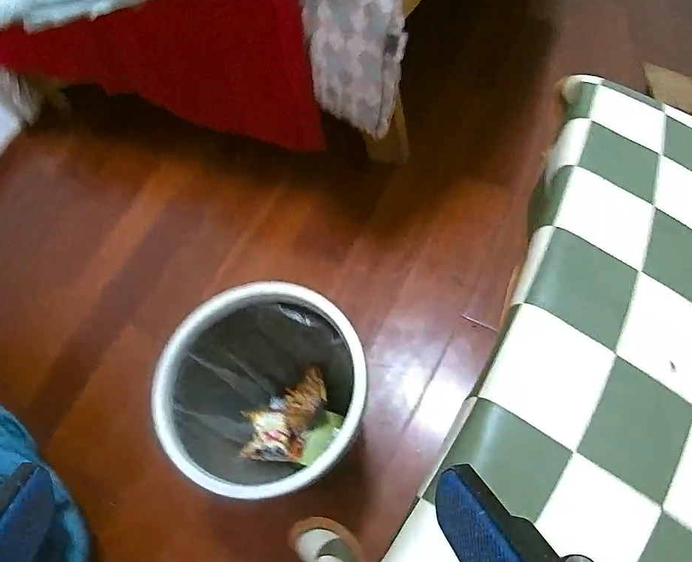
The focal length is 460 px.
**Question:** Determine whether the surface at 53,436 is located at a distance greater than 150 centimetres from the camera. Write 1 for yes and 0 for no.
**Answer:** 0

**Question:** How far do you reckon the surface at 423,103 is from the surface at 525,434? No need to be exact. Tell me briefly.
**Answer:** Approximately 96 centimetres.

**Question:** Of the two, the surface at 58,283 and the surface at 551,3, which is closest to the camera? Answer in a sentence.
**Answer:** I'd say the surface at 58,283.

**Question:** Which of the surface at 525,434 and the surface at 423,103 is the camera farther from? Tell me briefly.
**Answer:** Probably the surface at 423,103.

